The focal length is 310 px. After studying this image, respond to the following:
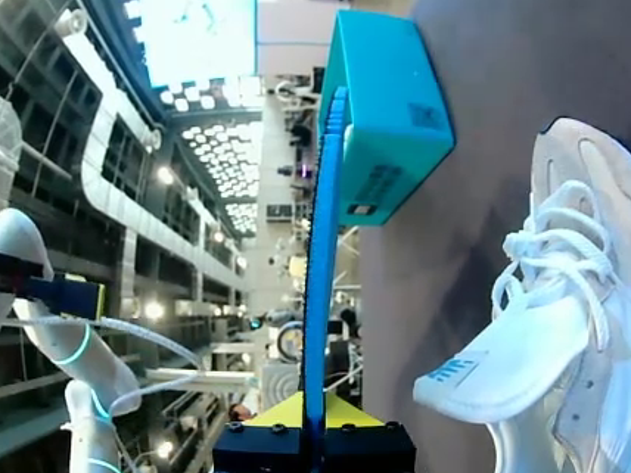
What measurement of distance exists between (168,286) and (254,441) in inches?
334.85

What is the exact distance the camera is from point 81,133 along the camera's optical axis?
4.500 metres

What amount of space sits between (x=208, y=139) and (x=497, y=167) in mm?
8336

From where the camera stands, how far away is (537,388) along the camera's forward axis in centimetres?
7.5

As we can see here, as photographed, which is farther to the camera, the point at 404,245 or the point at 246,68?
the point at 246,68

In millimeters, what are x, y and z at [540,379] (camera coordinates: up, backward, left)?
(-46, -77, -78)

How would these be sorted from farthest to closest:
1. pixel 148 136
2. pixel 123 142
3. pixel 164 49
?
pixel 148 136 → pixel 123 142 → pixel 164 49

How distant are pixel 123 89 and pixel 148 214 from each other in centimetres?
307.1

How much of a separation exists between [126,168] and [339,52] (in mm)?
7055

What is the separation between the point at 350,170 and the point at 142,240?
7561 millimetres

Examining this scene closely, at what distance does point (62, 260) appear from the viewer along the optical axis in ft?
13.980

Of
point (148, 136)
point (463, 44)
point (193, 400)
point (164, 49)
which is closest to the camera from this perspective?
point (463, 44)

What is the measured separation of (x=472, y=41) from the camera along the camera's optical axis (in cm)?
30.0

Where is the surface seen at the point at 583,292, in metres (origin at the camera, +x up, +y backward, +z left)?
(-0.019, -0.096, -0.116)

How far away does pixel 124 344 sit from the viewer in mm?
5882

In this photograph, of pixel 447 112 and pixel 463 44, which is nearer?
pixel 463 44

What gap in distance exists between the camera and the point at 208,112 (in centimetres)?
732.1

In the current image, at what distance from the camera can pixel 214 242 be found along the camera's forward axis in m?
8.259

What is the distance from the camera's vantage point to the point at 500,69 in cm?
26.0

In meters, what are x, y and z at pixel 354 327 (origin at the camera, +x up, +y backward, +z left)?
(-1.088, -3.580, -0.471)

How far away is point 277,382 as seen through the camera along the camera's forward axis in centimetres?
298.7

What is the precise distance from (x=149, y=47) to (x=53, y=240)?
15.387 ft

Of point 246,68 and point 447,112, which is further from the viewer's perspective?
point 246,68
